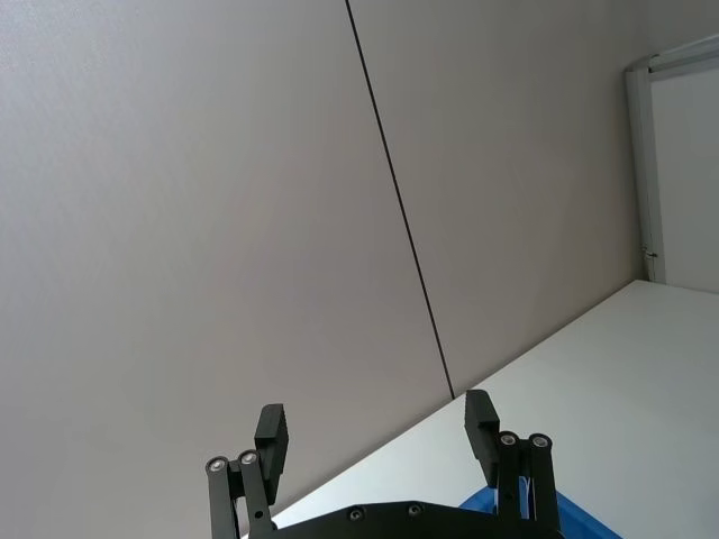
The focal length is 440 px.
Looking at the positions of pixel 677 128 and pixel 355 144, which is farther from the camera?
pixel 677 128

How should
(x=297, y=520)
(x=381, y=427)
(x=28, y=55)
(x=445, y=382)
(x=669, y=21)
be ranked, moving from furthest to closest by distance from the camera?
(x=669, y=21)
(x=445, y=382)
(x=381, y=427)
(x=297, y=520)
(x=28, y=55)

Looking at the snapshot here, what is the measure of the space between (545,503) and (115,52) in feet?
1.490

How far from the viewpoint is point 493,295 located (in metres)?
0.632

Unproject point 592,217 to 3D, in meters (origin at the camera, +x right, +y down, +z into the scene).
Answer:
(0.370, -0.075, 0.704)

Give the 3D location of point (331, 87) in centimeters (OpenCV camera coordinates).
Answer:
(-3.2, -19.3, 48.2)

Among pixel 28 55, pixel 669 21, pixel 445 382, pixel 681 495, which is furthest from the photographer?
pixel 669 21

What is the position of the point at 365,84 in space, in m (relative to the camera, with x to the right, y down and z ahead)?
(0.005, -0.203, 0.499)

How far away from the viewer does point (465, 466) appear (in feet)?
1.649

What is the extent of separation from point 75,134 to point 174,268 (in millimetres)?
144

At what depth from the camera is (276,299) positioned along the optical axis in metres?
0.486

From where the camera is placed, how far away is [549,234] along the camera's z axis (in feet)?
2.186

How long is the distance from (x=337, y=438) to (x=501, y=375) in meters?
0.253

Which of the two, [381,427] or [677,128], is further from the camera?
[677,128]

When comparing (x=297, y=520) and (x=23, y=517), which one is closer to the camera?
(x=23, y=517)

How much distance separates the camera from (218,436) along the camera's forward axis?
47.7cm

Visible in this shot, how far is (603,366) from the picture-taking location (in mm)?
589

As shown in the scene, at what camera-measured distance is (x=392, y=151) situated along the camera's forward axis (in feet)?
1.725

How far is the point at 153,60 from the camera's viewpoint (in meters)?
0.401

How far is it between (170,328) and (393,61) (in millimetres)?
383

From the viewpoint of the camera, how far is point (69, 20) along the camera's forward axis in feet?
1.211

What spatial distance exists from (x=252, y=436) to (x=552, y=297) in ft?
1.586

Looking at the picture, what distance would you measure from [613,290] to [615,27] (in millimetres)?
417
